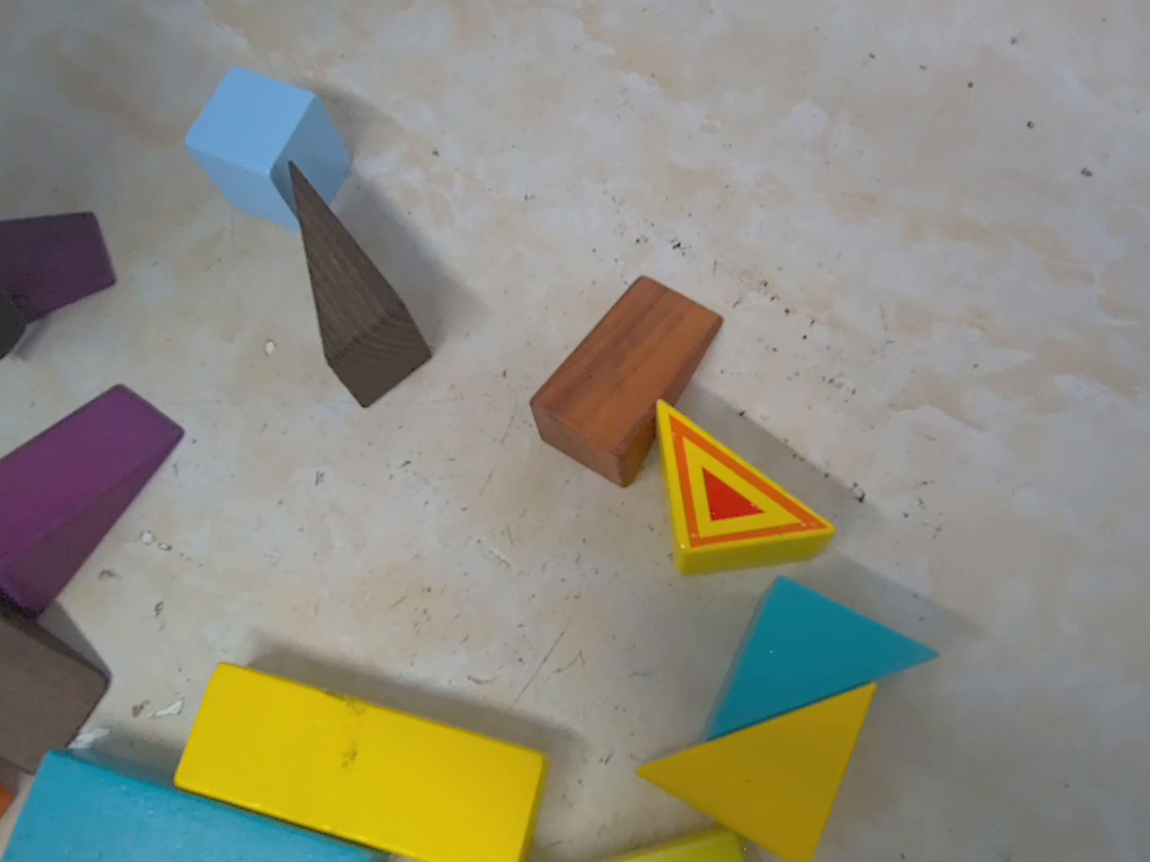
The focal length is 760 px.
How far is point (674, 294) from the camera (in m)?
0.226
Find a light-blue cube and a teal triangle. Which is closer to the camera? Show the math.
Light-blue cube: pixel (267, 127), depth: about 22.3 cm
Teal triangle: pixel (817, 650), depth: about 17.5 cm
Comparison: 17.5 < 22.3
Closer to the camera: teal triangle
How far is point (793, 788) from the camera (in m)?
0.169
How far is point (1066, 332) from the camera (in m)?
0.223
